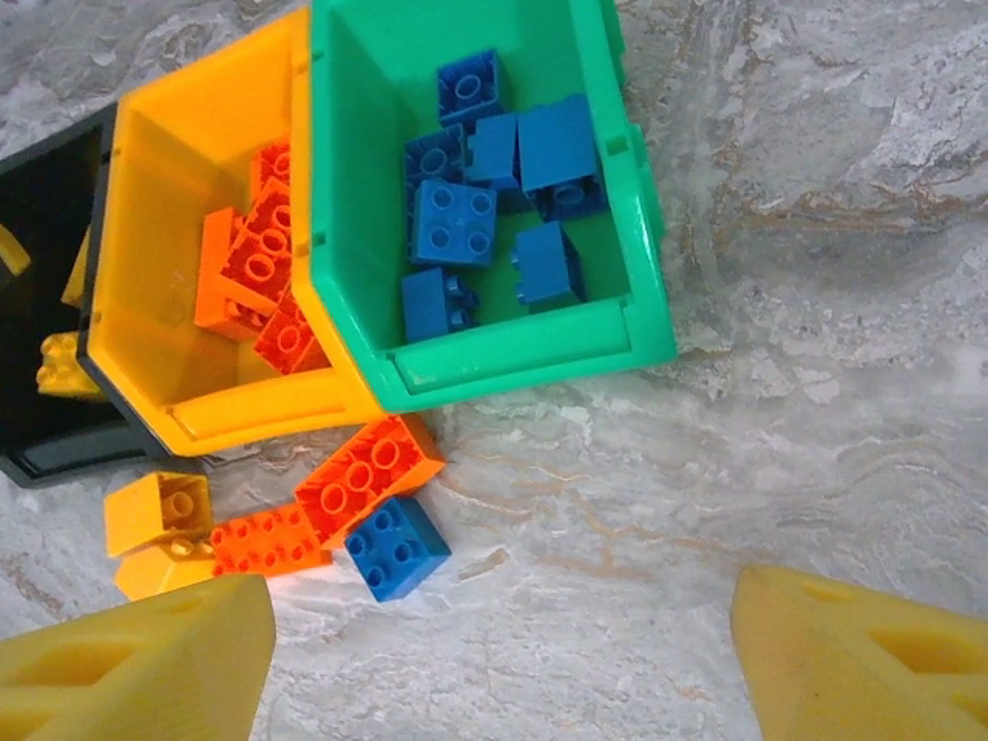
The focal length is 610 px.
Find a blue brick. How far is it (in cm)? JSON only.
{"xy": [395, 547], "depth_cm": 24.6}
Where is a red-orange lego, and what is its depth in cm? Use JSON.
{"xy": [392, 456], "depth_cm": 26.6}
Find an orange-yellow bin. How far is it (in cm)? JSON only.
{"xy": [190, 127], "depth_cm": 31.5}
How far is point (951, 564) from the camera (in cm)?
19.2
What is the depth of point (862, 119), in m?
0.237
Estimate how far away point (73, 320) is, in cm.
37.4
